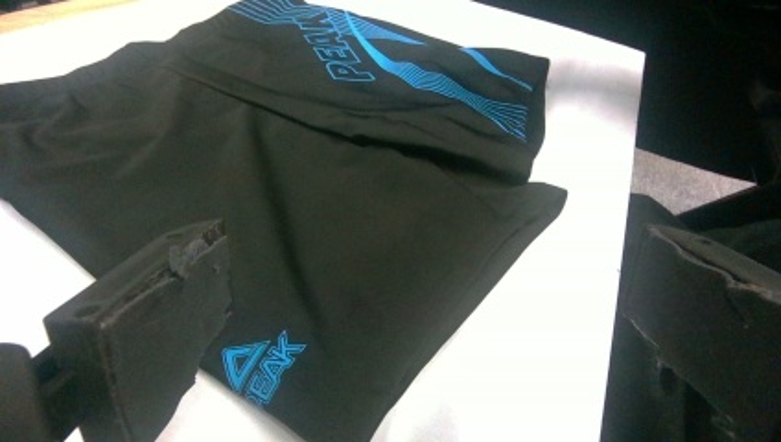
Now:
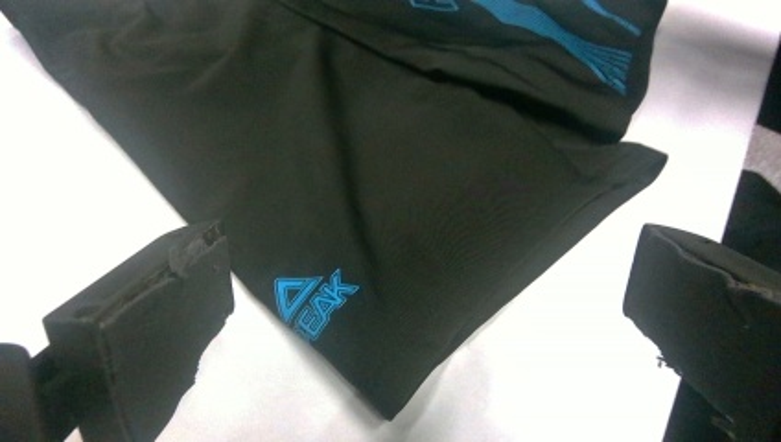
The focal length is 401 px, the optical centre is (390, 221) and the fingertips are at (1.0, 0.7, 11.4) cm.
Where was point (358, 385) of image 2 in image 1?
[314, 441]
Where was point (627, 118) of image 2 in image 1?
[530, 161]
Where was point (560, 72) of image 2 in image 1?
[469, 128]
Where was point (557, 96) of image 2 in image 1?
[469, 149]
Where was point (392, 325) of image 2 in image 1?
[341, 377]
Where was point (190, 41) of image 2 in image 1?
[119, 127]
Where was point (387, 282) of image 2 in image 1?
[333, 336]
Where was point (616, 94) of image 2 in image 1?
[518, 142]
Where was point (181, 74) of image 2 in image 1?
[110, 159]
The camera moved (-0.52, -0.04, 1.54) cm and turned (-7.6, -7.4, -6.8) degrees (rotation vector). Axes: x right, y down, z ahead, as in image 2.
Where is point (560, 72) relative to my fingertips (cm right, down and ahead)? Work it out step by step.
Same point in image 1: (469, 128)
Lens distortion: small, but the parallax is too slight for a reliable depth
Depth ≈ 24.1 cm
Right of the camera = (x − centre x) × depth ÷ focal length = (560 − 390) × 24.1 ÷ 401 = 10.2 cm
Down from the camera = (y − centre y) × depth ÷ focal length = (72 − 221) × 24.1 ÷ 401 = -9.0 cm
From the fingertips = (right, down, depth) − fingertips = (10.2, -9.0, 24.1) − (1.0, 0.7, 11.4) = (9.2, -9.7, 12.7) cm
Between the fingers? no
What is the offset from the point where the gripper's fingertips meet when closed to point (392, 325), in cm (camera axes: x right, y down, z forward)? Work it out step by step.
Same point in image 1: (341, 377)
Lens distortion: small
Corrected for the turn = (341, 377) rotated by (7.6, 7.4, 6.8) degrees = (380, 314)
Parallax in x = 380 − 392 = -12 px
Pixels from centre = 380 − 390 = -10 px
Depth = (focal length × move right − pixels from centre × move ahead) ÷ parallax = (401 × (-0.52) − (-10) × 1.54) ÷ (-12) = (-208.52 − (-15.4)) ÷ (-12) = -193.12 ÷ (-12) = 16.1 cm
Right of the camera = (x − centre x) × depth ÷ focal length = (392 − 390) × 16.1 ÷ 401 = 0.1 cm
Down from the camera = (y − centre y) × depth ÷ focal length = (325 − 221) × 16.1 ÷ 401 = 4.2 cm
From the fingertips = (right, down, depth) − fingertips = (0.1, 4.2, 16.1) − (1.0, 0.7, 11.4) = (-0.9, 3.5, 4.7) cm
Between the fingers? no
